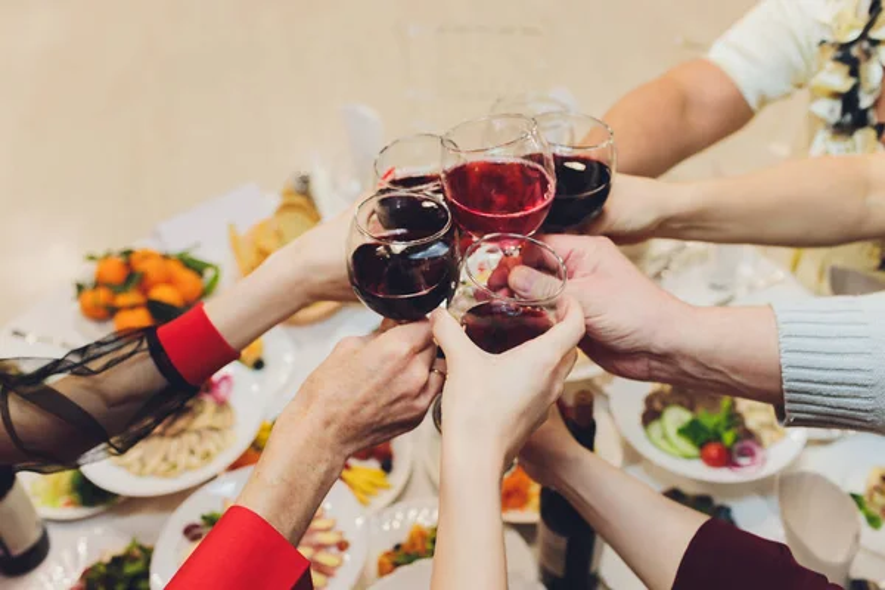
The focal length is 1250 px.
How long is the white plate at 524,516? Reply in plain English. The longest visible dimension of the white plate at 524,516 is 0.24 m.
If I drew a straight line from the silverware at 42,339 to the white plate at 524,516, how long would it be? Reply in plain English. The real-world distance between the silverware at 42,339 and the white plate at 524,516 is approximately 0.68 m.
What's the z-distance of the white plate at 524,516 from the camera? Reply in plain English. The scene depth at the white plate at 524,516 is 1.41 m.
